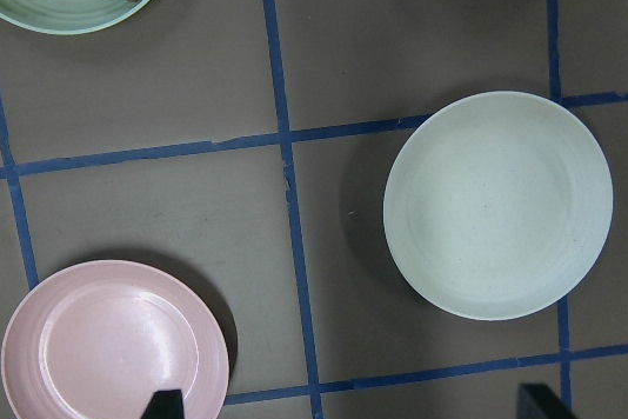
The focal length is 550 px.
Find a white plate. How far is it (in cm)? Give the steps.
Pixel: (498, 192)
Edges: (383, 205), (612, 205)
Size in the image = 612 − 383 = 229 px
True size ≈ 20.0 cm
Distance = focal length × true size / size in the image = 550 × 20.0 / 229 = 48.0 cm
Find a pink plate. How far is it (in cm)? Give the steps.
Pixel: (111, 331)
Edges: (3, 373), (224, 344)
Size in the image = √((224 − 3)² + (373 − 344)²) = 223 px
True size ≈ 19.7 cm
Distance = focal length × true size / size in the image = 550 × 19.7 / 223 = 48.6 cm
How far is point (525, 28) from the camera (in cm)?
47.6
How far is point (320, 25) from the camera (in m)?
0.470
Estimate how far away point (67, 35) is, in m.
0.464
